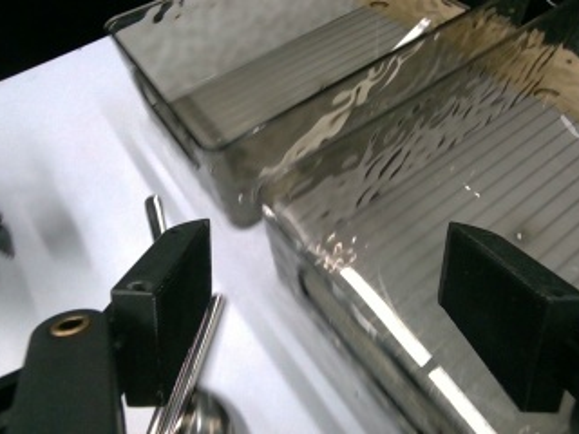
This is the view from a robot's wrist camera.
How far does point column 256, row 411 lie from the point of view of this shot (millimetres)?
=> 193 mm from the camera.
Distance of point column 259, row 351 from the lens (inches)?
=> 8.2 in, roughly.
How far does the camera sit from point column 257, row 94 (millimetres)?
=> Approximately 324 mm.
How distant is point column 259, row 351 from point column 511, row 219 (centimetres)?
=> My estimate is 16.9 cm.
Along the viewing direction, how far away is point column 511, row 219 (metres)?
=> Roughly 0.239 m.
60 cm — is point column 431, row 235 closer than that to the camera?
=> Yes
